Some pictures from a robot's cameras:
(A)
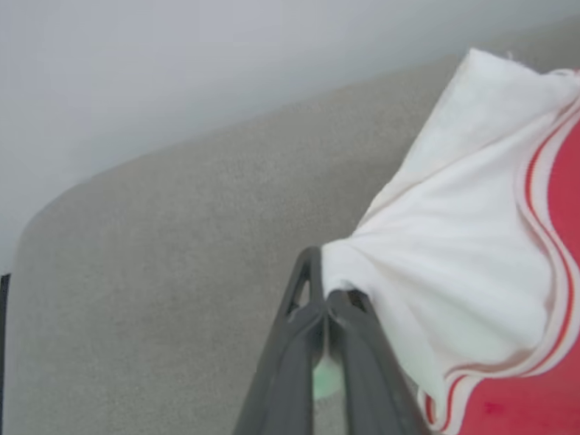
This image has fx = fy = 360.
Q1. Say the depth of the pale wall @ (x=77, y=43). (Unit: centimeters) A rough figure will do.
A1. About 40 cm.

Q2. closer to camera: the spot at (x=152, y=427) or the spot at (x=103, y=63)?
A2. The spot at (x=152, y=427).

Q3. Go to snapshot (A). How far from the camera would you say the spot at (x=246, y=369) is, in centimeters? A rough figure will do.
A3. About 26 cm.

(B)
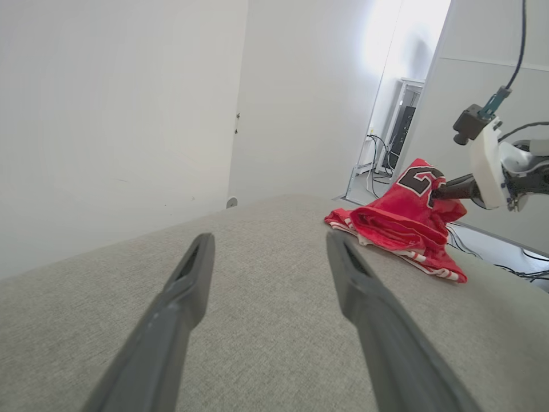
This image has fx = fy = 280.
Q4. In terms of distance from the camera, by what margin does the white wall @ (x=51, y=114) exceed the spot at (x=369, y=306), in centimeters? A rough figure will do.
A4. About 28 cm.

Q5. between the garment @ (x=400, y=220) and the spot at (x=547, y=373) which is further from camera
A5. The garment @ (x=400, y=220).

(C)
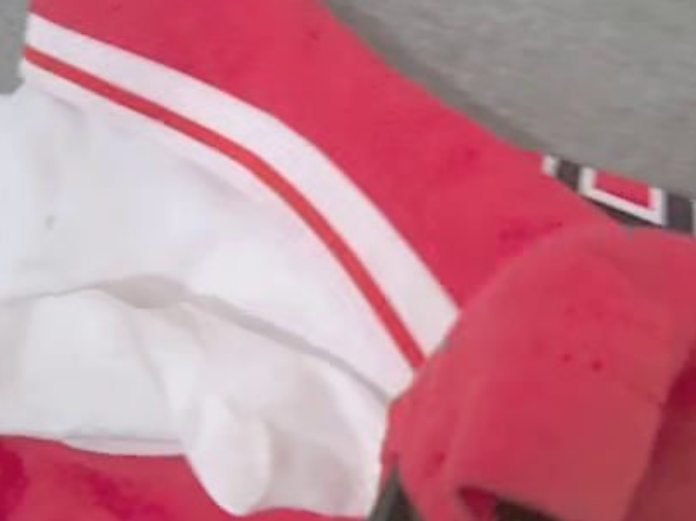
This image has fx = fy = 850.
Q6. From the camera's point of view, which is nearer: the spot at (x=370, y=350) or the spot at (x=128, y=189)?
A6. The spot at (x=370, y=350).

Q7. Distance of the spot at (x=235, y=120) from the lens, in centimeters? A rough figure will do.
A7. About 21 cm.

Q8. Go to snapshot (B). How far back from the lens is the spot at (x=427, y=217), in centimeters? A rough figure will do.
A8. About 41 cm.

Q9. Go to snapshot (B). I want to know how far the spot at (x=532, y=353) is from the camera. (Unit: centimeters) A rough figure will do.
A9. About 26 cm.

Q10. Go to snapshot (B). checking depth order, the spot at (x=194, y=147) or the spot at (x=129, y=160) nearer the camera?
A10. The spot at (x=129, y=160).

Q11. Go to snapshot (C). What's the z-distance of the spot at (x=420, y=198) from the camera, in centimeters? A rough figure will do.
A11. About 19 cm.

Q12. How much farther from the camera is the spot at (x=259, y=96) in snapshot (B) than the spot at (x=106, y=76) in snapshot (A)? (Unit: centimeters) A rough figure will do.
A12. 33 cm.

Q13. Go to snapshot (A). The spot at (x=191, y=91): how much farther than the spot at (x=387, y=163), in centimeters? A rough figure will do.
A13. About 17 cm.

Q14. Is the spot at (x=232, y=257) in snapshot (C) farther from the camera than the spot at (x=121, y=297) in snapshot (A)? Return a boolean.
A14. False

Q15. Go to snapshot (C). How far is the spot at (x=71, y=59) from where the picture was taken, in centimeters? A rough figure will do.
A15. About 23 cm.

